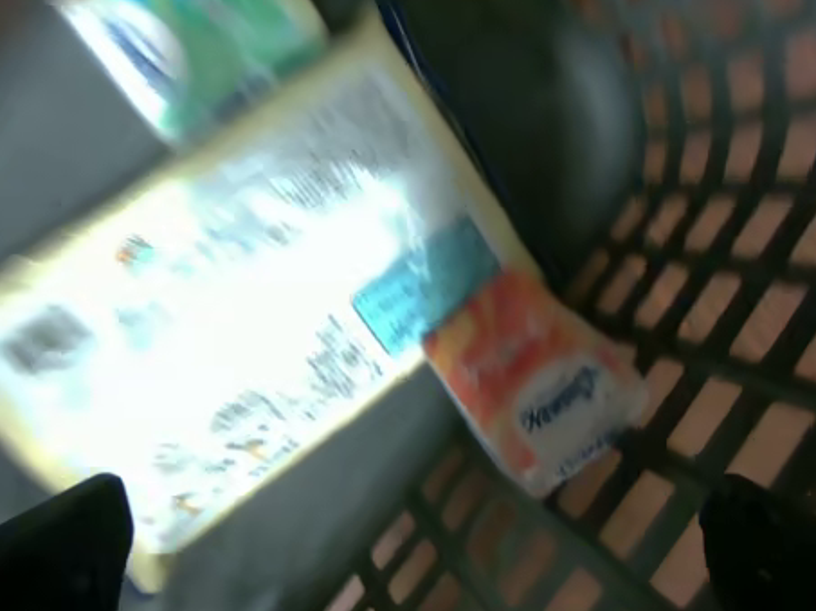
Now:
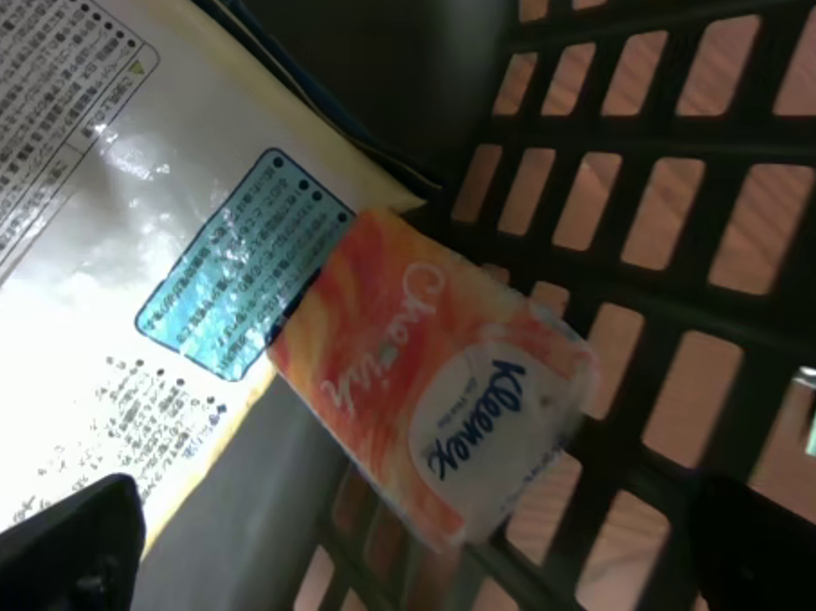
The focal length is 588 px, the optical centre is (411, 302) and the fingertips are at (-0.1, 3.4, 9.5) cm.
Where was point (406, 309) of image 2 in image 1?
[526, 330]
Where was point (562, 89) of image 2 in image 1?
[658, 231]
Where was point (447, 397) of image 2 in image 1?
[544, 383]
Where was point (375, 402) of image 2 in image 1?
[493, 382]
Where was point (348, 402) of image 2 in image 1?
[475, 381]
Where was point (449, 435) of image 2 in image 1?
[540, 406]
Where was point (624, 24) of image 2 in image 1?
[707, 196]
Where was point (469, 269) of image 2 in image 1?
[573, 315]
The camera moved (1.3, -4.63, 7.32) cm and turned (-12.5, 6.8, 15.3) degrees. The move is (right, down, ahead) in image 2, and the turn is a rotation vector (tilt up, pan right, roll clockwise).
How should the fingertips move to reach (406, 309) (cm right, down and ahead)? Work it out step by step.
Match in image 1: (526, 330)
Lens distortion: small
Without the rotation = (526, 330) rotated by (12.5, -6.8, -15.3) degrees = (443, 180)
Parallax in y = 180 - 309 = -129 px
Pixels from centre = 180 - 302 = -122 px
Depth = (focal length × move down - pixels from centre × move ahead) / parallax = (588 × (-4.63) - (-122) × 7.32) / (-129) = (-2722.44 - (-893.04)) / (-129) = -1829.4 / (-129) = 14.2 cm
Right of the camera = (x - centre x) × depth / focal length = (406 - 411) × 14.2 / 588 = -0.1 cm
Down from the camera = (y - centre y) × depth / focal length = (309 - 302) × 14.2 / 588 = 0.2 cm
From the fingertips = (right, down, depth) - fingertips = (-0.1, 0.2, 14.2) - (-0.1, 3.4, 9.5) = (0.0, -3.2, 4.7) cm
Between the fingers? no
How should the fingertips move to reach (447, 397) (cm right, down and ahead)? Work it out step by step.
Match in image 1: (544, 383)
Lens distortion: small
Without the rotation = (544, 383) rotated by (12.5, -6.8, -15.3) degrees = (472, 227)
Parallax in y = 227 - 397 = -170 px
Pixels from centre = 227 - 302 = -75 px
Depth = (focal length × move down - pixels from centre × move ahead) / parallax = (588 × (-4.63) - (-75) × 7.32) / (-170) = (-2722.44 - (-549)) / (-170) = -2173.44 / (-170) = 12.8 cm
Right of the camera = (x - centre x) × depth / focal length = (447 - 411) × 12.8 / 588 = 0.8 cm
Down from the camera = (y - centre y) × depth / focal length = (397 - 302) × 12.8 / 588 = 2.1 cm
From the fingertips = (right, down, depth) - fingertips = (0.8, 2.1, 12.8) - (-0.1, 3.4, 9.5) = (0.9, -1.3, 3.3) cm
Between the fingers? no
